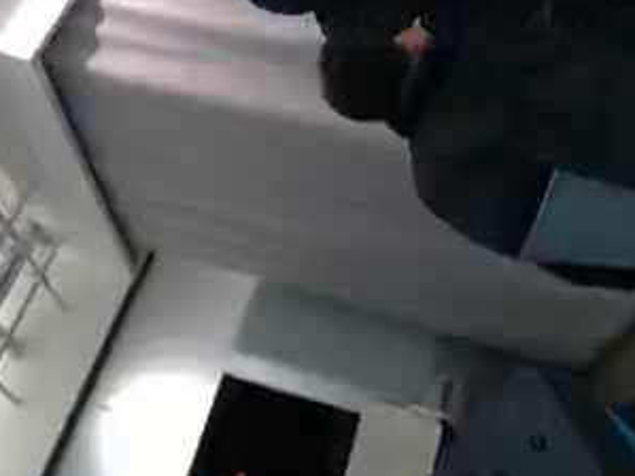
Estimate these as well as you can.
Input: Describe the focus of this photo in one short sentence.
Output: The photo is blurry, with soft edges and little fine detail.
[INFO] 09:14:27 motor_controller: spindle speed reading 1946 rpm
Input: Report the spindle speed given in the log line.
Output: 1946 rpm
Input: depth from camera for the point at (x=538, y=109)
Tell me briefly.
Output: About 1.052 m.
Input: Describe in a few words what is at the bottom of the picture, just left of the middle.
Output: A black rectangular area
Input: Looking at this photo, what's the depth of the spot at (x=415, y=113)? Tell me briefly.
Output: About 1.195 m from the camera.
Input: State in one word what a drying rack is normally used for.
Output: Drying
